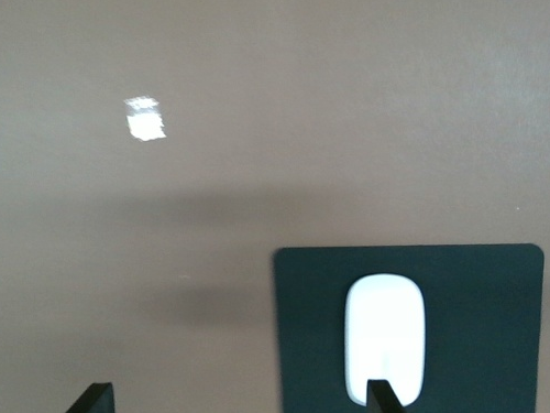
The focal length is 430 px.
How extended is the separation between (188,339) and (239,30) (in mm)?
258

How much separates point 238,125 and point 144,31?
10.2 centimetres

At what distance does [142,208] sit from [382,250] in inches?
7.85

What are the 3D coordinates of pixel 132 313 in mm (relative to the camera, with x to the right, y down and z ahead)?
(-128, 96, 375)

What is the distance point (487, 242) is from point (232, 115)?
0.21 m

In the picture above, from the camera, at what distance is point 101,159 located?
1.171ft

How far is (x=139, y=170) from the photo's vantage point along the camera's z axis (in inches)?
13.90

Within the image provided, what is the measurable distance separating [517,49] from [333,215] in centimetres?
16.9

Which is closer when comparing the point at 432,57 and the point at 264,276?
the point at 432,57

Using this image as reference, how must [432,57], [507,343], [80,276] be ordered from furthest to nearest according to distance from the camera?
[80,276], [507,343], [432,57]

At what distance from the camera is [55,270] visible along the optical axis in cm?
38.1

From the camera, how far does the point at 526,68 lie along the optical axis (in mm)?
295

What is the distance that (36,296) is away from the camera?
15.32 inches

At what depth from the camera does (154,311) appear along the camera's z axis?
371 millimetres

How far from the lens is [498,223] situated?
314 millimetres

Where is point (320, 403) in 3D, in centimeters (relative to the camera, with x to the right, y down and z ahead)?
(3.9, 17.0, 36.0)

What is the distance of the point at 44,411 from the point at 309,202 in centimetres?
33.9

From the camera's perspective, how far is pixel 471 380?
0.34 metres

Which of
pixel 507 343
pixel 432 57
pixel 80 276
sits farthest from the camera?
pixel 80 276

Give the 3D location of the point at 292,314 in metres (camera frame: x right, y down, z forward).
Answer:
(0.014, 0.090, 0.352)

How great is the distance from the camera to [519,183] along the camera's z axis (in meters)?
0.31

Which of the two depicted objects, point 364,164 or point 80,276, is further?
point 80,276

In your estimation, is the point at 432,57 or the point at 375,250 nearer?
the point at 432,57
